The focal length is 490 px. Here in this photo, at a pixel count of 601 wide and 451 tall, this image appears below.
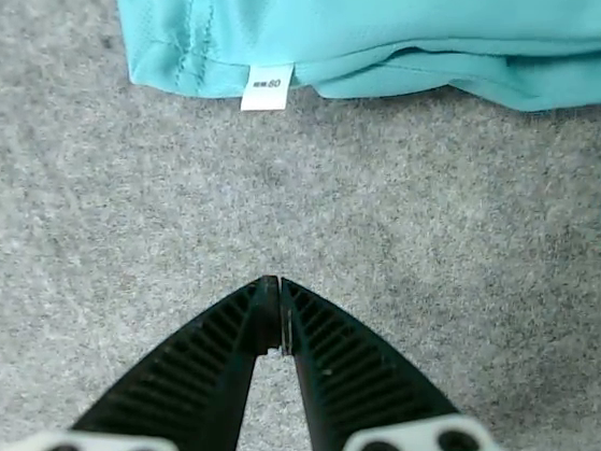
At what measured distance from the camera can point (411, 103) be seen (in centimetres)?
17.1

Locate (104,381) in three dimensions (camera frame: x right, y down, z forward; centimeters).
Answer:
(-8.6, 6.9, 21.9)

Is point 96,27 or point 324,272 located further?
point 324,272

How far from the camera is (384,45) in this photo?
0.15 m

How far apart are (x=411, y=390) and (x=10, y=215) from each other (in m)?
0.17

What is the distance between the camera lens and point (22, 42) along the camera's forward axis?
167mm

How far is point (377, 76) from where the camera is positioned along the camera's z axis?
0.15m

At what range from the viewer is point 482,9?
0.480 ft

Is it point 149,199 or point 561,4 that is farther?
point 149,199

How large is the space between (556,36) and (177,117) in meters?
0.13

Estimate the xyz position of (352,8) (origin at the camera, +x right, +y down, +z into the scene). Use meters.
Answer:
(0.015, -0.064, 0.144)

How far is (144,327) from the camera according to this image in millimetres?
208

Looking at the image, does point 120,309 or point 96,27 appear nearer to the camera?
point 96,27

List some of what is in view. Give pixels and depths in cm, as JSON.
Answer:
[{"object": "label", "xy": [266, 86], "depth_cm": 15.1}]

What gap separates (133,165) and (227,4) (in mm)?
69

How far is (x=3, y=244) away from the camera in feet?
0.64

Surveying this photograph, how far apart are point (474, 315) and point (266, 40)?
0.440ft

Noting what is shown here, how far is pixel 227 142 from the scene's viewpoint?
7.02 inches
